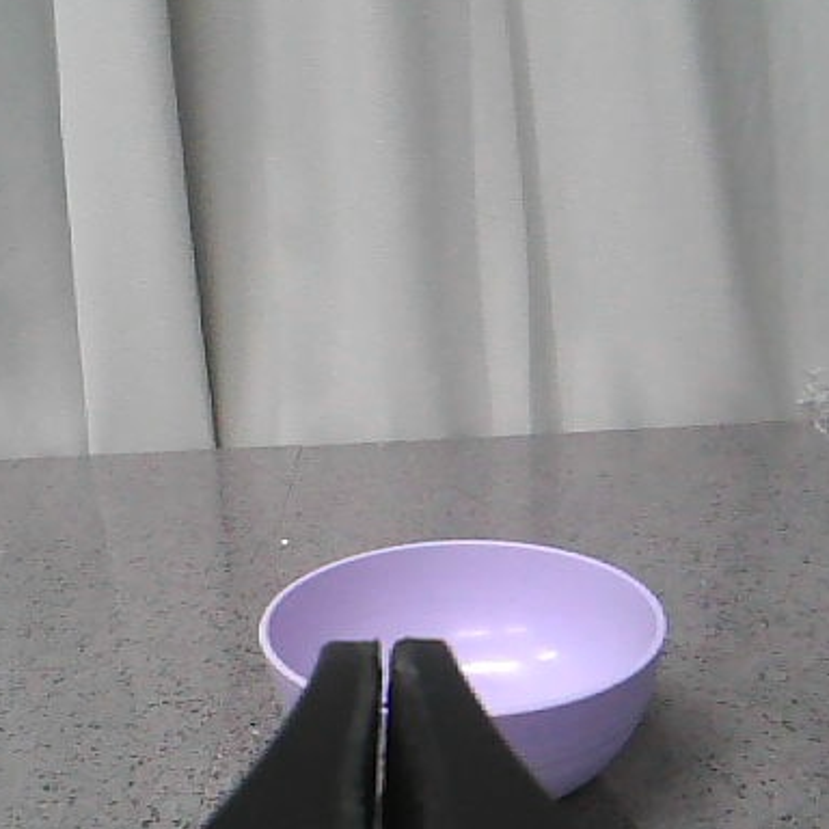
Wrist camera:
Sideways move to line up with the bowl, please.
right by 2.5 inches

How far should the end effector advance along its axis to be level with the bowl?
9.6 inches

